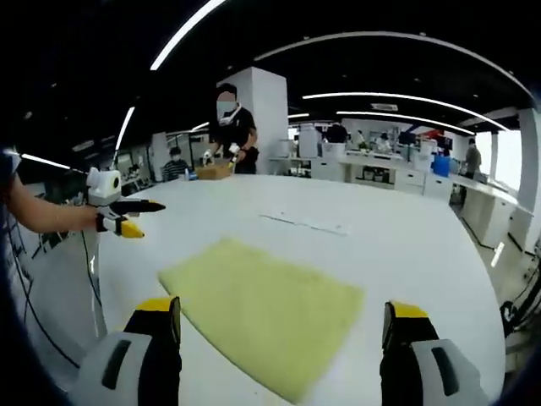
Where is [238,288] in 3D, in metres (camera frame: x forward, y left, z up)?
(0.304, 0.073, -0.128)

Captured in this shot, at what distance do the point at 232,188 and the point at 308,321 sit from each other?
0.892 metres

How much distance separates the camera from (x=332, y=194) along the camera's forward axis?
2.511 ft

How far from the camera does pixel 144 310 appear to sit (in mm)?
67

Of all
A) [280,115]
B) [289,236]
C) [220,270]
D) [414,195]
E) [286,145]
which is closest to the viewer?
[220,270]

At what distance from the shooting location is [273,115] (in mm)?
2935

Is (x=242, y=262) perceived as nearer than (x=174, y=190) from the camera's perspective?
Yes

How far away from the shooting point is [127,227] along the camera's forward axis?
0.229 meters

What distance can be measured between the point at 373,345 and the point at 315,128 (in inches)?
101.25

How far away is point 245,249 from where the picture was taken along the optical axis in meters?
0.420

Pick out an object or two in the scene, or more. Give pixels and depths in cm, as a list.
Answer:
- person (226, 128): 146.8 cm
- strip (304, 224): 52.6 cm
- cloth (263, 304): 26.6 cm

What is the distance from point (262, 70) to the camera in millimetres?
2469

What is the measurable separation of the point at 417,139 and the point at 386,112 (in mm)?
1321

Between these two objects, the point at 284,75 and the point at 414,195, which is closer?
the point at 414,195

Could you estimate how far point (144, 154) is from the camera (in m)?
4.005

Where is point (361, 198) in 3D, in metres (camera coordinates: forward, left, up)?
(0.701, -0.350, 0.083)

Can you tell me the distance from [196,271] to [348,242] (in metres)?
0.363

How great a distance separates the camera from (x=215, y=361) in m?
0.171
